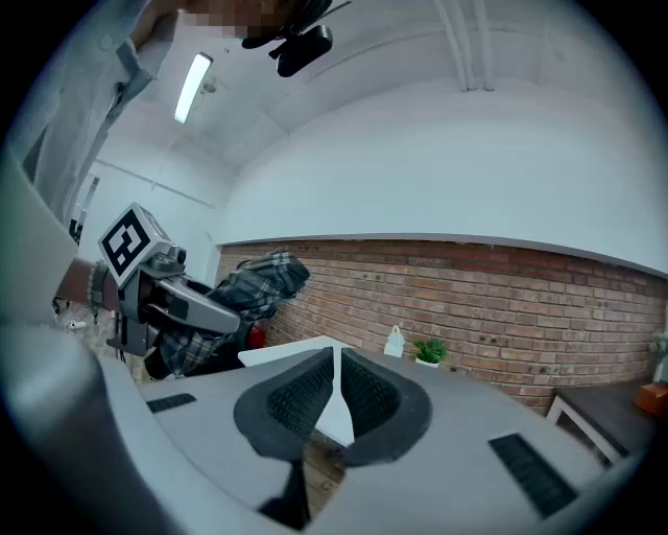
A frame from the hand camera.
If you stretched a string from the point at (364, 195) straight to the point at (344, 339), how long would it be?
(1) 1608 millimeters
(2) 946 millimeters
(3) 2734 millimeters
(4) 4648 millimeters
(2)
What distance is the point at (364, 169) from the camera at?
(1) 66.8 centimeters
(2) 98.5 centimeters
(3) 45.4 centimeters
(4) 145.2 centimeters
(2)
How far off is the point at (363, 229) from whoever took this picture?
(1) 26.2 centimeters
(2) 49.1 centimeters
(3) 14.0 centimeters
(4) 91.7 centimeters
(4)
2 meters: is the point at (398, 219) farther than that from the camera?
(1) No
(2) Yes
(1)
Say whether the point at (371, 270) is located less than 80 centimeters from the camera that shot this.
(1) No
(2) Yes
(1)
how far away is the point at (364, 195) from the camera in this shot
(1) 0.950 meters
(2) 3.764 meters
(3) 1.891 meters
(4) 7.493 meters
(1)
